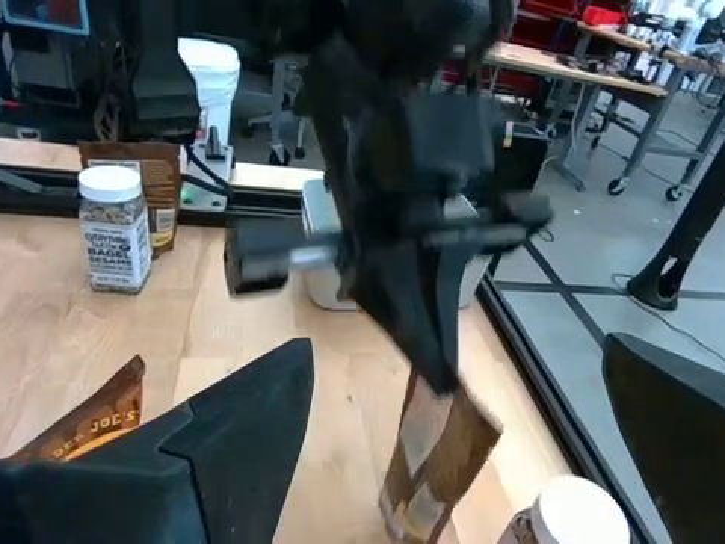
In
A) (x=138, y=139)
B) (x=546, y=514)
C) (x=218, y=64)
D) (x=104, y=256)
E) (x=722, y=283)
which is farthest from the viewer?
(x=722, y=283)

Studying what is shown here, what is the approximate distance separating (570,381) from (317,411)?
61.28 inches

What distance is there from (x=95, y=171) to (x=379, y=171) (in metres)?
0.29

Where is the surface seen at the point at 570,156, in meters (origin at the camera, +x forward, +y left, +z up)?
(3.556, -1.571, 0.873)

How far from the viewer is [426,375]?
0.24 m

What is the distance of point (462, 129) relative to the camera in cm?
21.1

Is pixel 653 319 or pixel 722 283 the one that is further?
pixel 722 283

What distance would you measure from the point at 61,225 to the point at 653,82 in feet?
12.17

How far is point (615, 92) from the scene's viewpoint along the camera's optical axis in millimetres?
3286

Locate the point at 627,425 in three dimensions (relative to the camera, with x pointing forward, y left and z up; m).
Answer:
(0.088, -0.050, -0.029)

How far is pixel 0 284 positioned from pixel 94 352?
0.406ft

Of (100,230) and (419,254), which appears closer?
(419,254)

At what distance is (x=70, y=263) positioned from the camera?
487 millimetres

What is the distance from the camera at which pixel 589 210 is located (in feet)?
10.10

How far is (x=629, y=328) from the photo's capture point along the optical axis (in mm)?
2051

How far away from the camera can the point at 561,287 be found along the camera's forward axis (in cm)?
223.1

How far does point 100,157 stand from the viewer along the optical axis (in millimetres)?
444

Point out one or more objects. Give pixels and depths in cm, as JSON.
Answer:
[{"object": "sachet", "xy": [437, 452], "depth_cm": 23.8}]
